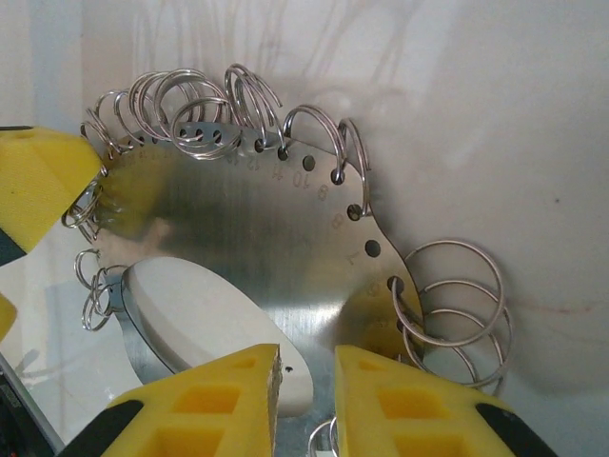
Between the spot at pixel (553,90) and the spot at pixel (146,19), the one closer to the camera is the spot at pixel (553,90).
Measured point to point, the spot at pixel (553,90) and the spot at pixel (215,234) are 4 inches apart.
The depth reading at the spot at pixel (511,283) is 3 inches.
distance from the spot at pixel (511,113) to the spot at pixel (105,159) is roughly 6 inches
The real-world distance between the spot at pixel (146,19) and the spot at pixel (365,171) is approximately 5 inches.
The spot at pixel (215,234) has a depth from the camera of 5 inches.
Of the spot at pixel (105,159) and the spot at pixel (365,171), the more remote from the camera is the spot at pixel (105,159).
